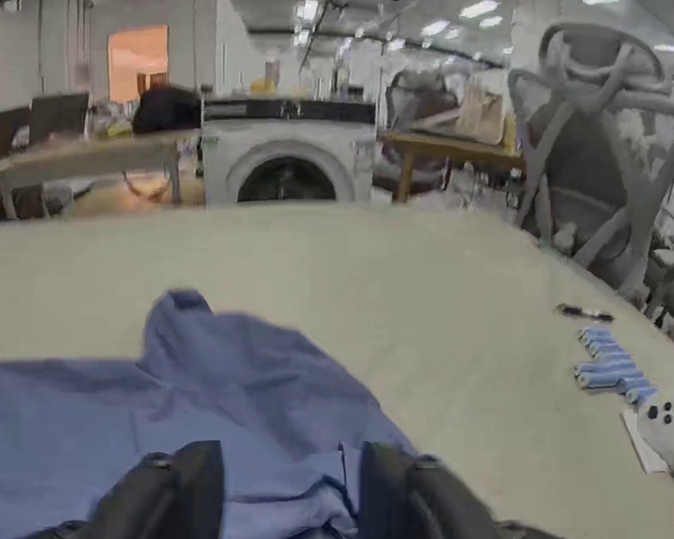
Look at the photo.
How far is point (389, 303) away from point (30, 177)?
A: 638 millimeters
B: 1287 millimeters
B
Point (311, 254) is it farther from camera than point (466, 307)?
A: No
B: Yes
B
Can you tell how far point (11, 322) is from the camera?
A: 432 millimeters
B: 303 millimeters
C: 615 millimeters
B
Let me know the depth of point (270, 144).
A: 586 millimeters
B: 321 millimeters
C: 1953 millimeters
D: 1069 millimeters
D
Please tell me the depth of point (537, 104) as seen from the camera.
A: 726 millimeters
B: 1021 millimeters
A
how far away is point (389, 303) from the camera in this shot
A: 928 millimeters
B: 441 millimeters
B
From where this photo was taken, how far away is point (30, 177)?
A: 113 millimeters
B: 440 millimeters
C: 223 millimeters
D: 870 millimeters
D
